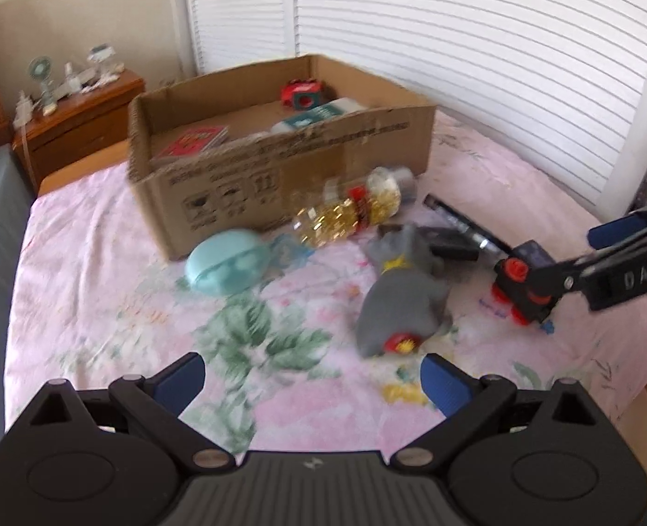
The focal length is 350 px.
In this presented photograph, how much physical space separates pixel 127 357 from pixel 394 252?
159 mm

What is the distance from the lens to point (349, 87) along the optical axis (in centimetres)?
32.8

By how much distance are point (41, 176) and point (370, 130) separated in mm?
1022

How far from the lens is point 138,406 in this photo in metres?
0.070

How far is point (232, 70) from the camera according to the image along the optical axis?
13.16 inches

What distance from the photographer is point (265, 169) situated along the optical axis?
20.1 centimetres

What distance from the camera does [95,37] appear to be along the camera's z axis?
827mm

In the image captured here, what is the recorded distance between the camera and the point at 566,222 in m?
0.239

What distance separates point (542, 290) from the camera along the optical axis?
15.7 cm

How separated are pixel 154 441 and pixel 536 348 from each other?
0.190 metres

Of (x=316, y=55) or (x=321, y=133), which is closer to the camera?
(x=321, y=133)

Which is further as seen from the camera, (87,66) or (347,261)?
(87,66)

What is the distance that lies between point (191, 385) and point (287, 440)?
5.7 cm

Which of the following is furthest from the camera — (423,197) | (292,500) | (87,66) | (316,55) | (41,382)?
(87,66)

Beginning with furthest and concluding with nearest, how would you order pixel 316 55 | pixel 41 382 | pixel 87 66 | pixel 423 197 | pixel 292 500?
pixel 87 66 > pixel 316 55 > pixel 423 197 > pixel 41 382 > pixel 292 500

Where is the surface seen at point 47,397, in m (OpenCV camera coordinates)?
(-0.073, 0.035, 0.062)

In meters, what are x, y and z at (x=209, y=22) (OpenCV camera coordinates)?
(-0.374, -0.811, 0.888)

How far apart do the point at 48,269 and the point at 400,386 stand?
10.80 inches

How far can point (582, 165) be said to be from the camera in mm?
341

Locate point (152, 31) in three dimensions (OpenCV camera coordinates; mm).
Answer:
(-647, -897, 961)

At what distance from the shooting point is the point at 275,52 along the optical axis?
0.724m

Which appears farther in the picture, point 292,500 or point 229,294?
point 229,294
